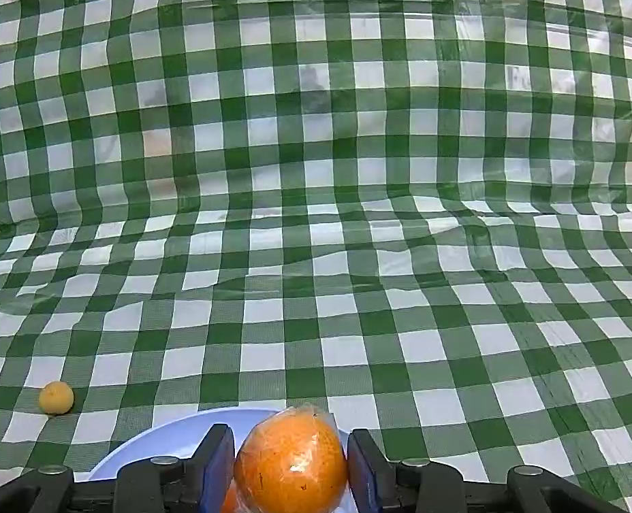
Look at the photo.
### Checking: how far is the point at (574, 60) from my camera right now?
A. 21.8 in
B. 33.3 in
A. 21.8 in

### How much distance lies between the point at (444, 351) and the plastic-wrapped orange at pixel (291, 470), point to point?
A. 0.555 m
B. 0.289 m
B. 0.289 m

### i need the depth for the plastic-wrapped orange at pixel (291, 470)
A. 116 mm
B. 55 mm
A. 116 mm

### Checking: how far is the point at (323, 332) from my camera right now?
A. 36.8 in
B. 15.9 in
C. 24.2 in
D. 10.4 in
B. 15.9 in

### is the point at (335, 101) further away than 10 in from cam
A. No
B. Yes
B. Yes

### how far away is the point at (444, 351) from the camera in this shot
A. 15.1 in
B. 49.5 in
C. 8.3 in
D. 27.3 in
A. 15.1 in

